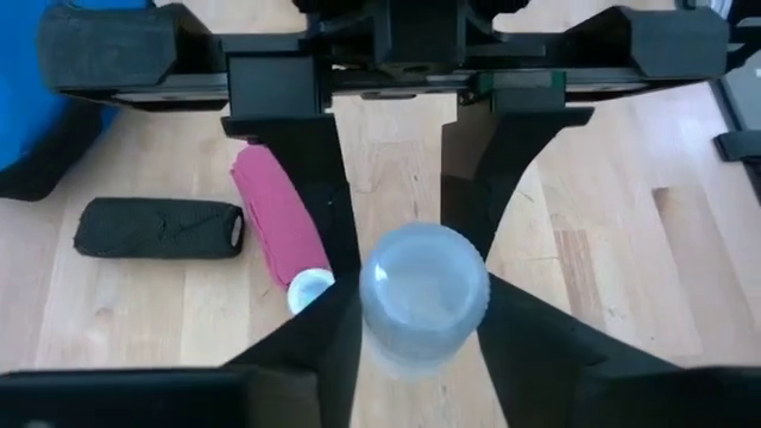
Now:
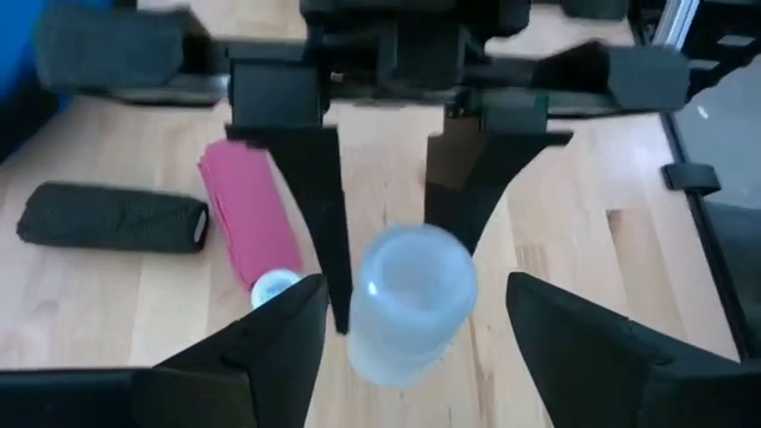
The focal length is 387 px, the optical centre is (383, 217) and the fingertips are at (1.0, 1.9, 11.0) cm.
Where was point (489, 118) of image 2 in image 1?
[499, 100]
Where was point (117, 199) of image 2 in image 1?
[158, 209]
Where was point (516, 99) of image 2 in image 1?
[530, 78]
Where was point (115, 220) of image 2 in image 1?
[158, 229]
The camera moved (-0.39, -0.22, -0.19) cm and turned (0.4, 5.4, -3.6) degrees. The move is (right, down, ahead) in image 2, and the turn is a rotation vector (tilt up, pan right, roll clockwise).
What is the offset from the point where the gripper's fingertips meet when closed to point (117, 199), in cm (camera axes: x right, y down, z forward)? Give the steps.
Match in image 1: (158, 209)
Lens distortion: small, but the shift is too small to rely on once the turn is undone
Depth by eye ≈ 24.2 cm
Right of the camera ≈ -16.9 cm
Down from the camera ≈ -1.2 cm
From the fingertips = (right, down, depth) − fingertips = (-16.9, -1.2, 24.2) − (1.0, 1.9, 11.0) = (-17.9, -3.1, 13.2) cm
Between the fingers? no
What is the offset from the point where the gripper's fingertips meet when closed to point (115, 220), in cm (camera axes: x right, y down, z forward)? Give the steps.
Match in image 1: (158, 229)
Lens distortion: small
Without the rotation = (158, 229) rotated by (-0.4, -5.4, 3.6) degrees = (106, 216)
Parallax in x = 106 − 115 = -9 px, too small to triangulate
Depth by eye ≈ 23.6 cm
Right of the camera ≈ -16.6 cm
Down from the camera ≈ 0.2 cm
From the fingertips = (right, down, depth) − fingertips = (-16.6, 0.2, 23.6) − (1.0, 1.9, 11.0) = (-17.6, -1.7, 12.6) cm
Between the fingers? no
